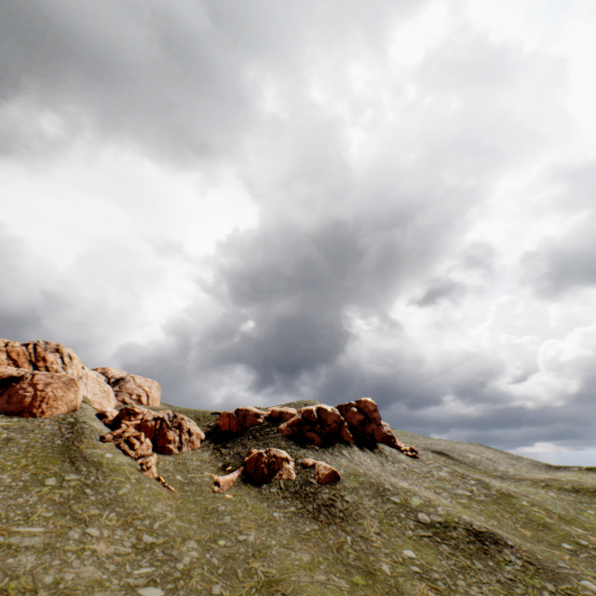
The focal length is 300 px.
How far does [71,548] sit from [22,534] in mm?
3278

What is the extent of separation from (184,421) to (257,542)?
946 inches

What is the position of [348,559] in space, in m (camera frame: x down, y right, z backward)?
(21.60, 4.20, -24.64)

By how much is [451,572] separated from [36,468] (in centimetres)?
3665

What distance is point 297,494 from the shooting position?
1291 inches

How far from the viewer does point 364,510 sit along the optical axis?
30641mm

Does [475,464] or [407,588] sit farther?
[475,464]

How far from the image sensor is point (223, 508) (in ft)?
98.1

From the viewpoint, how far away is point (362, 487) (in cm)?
3431

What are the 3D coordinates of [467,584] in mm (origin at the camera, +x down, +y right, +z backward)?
(22822, 13471, -23750)

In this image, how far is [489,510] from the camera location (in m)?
35.8

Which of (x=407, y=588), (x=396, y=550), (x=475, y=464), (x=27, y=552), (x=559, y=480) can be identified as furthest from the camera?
(x=475, y=464)

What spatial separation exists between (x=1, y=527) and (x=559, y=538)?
4974cm

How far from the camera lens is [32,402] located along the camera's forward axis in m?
36.1

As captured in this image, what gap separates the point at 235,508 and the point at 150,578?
36.4ft

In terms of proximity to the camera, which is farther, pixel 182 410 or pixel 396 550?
pixel 182 410

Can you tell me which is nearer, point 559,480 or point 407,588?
point 407,588

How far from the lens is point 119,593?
18.3 metres

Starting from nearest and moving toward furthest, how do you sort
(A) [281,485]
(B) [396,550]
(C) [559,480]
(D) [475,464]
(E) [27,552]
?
(E) [27,552] < (B) [396,550] < (A) [281,485] < (C) [559,480] < (D) [475,464]

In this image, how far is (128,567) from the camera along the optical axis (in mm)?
20406

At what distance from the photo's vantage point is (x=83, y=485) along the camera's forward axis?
2611 centimetres

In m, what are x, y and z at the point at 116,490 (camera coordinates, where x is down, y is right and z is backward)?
(17.50, -16.49, -27.12)

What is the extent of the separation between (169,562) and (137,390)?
5848cm
